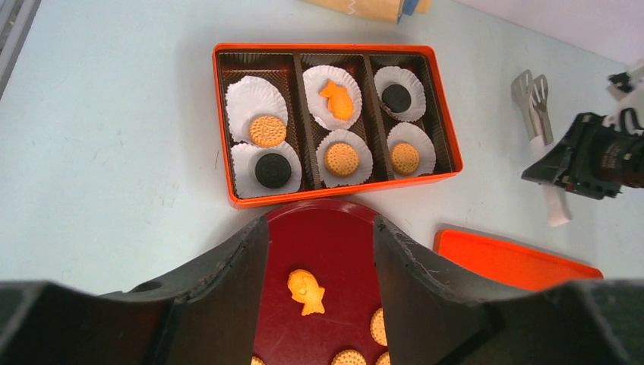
**Question:** Quick sanity check: the cookies at (306, 292) more than 20 in out from the camera? Yes or no?
**Answer:** No

**Question:** Of the two, point (194, 272) and point (136, 312), which is closest to the camera? Tell me briefly.
**Answer:** The closer one is point (136, 312).

**Question:** What's the depth of the dark red plate at (334, 255) in this frame? Round it. Tell me briefly.
**Answer:** Somewhere near 17 in.

**Question:** So which is further, point (86, 148) or point (626, 233)? Tell me briefly.
**Answer:** Point (626, 233) is more distant.

**Question:** How far is point (363, 91) from where the picture was taken? Round it. Tell me briefly.
**Answer:** Depth: 19 in.

**Question:** Guess how far point (88, 205) is from the lens. Round it. Tell me briefly.
**Answer:** Depth: 15 in.

